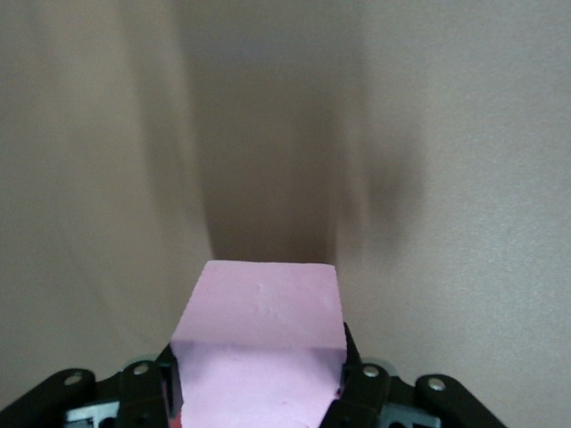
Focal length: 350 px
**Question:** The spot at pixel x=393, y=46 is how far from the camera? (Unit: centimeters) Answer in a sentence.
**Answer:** The estimated depth of the spot at pixel x=393, y=46 from the camera is 14.6 centimeters.

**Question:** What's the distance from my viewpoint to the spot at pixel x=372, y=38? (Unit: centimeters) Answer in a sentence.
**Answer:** The camera is separated from the spot at pixel x=372, y=38 by 14.7 centimeters.

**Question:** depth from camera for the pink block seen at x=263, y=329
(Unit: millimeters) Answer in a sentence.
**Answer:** The pink block seen at x=263, y=329 has a depth from the camera of 131 millimeters.

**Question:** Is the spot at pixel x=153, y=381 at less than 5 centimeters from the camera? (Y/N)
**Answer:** N

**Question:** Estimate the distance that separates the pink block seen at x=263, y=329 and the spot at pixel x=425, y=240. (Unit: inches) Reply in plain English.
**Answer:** Straight-line distance, the pink block seen at x=263, y=329 to the spot at pixel x=425, y=240: 3.5 inches.

